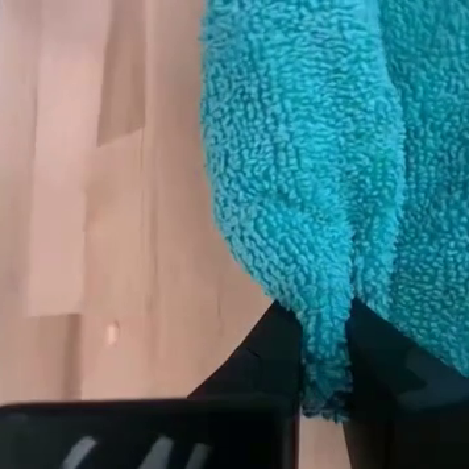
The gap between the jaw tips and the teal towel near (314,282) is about 2 centimeters.
